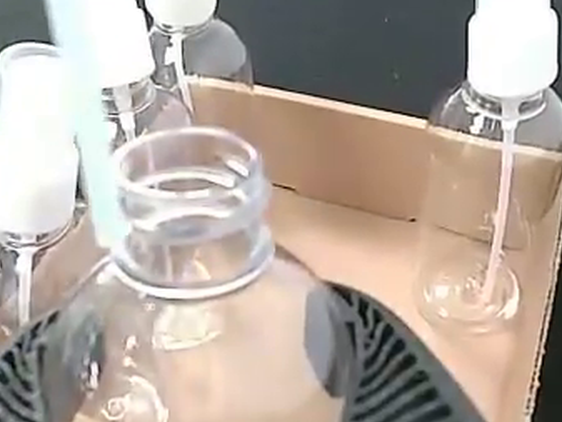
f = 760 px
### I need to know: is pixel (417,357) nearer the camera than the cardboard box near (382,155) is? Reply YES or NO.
YES.

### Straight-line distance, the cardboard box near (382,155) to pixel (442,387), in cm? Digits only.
22.0

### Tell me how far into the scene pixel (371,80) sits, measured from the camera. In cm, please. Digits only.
38.9

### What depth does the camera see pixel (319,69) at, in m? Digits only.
0.401

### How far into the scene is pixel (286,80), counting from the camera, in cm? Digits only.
39.7

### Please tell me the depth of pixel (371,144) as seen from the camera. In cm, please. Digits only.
31.3

